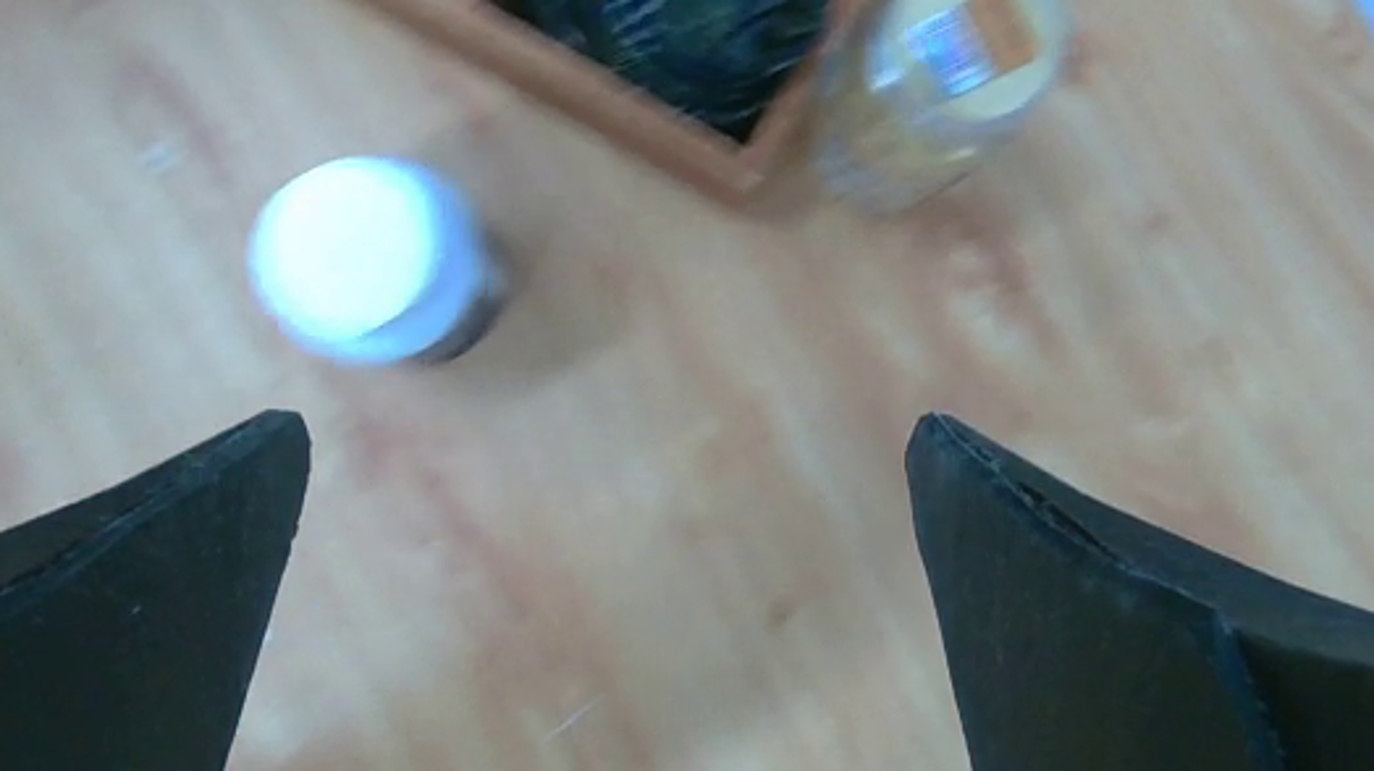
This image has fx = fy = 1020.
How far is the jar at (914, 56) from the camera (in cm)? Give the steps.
Actual size ≈ 4.5 cm
Opposite edges: (870, 6), (994, 149)
Size in the image = √((994 − 870)² + (149 − 6)²) = 189 px
Depth = focal length × actual size / size in the image = 1020 × 4.5 / 189 = 24.3 cm
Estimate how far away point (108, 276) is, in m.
0.312
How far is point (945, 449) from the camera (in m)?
0.134
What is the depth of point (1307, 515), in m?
0.313
